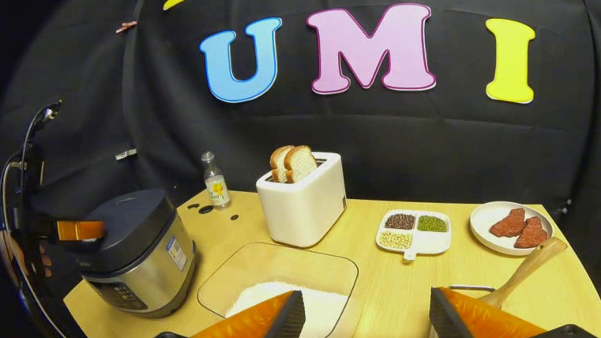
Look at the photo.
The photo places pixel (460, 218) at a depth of 50.1 cm.
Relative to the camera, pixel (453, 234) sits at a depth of 44.9 cm.
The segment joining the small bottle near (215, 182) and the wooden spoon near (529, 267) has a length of 75.6 cm.
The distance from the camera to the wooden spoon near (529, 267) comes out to 15.2 cm.
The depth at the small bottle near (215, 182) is 73.7 cm.
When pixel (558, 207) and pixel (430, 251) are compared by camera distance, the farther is pixel (558, 207).
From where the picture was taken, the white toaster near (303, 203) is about 48.5 cm away.
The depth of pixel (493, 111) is 55.4 cm.
